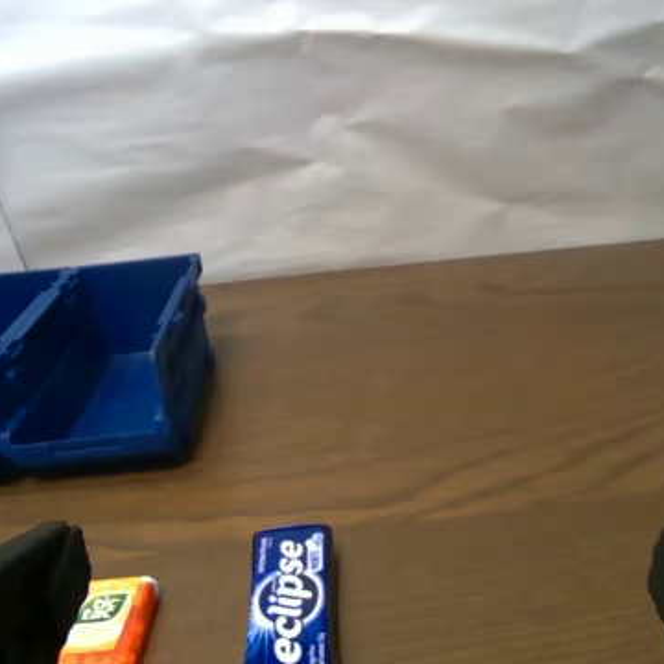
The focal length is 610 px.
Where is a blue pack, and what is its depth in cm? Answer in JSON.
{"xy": [292, 596], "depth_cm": 26.2}
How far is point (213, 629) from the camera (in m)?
0.277
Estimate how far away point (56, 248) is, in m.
0.586
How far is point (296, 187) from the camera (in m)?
0.583
